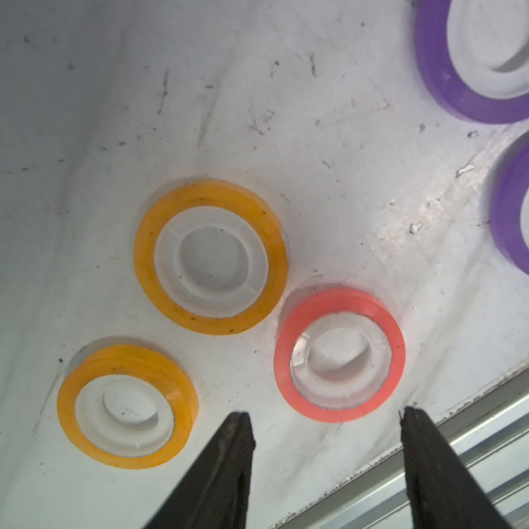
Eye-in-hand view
[request] The yellow strip @ column 208, row 193 width?
[reply] 5.5 cm
